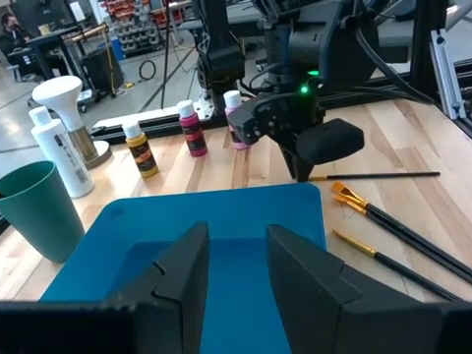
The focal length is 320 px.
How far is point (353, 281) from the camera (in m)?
0.066
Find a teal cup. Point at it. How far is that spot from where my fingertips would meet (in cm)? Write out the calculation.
Where the fingertips would meet: at (237, 235), depth ≈ 11.0 cm
Teal cup: at (35, 206), depth ≈ 36.7 cm
Forward = object depth - fingertip depth = 36.7 - 11.0 = 25.7 cm
Right of the fingertips ≈ -21.0 cm
Down from the fingertips ≈ 1.2 cm
Straight-line distance = sqrt(forward^2 + right^2 + down^2) = sqrt(25.7^2 + (-21.0)^2 + 1.2^2) = 33.2 cm
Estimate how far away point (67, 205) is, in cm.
40.0
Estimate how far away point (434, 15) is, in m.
0.498
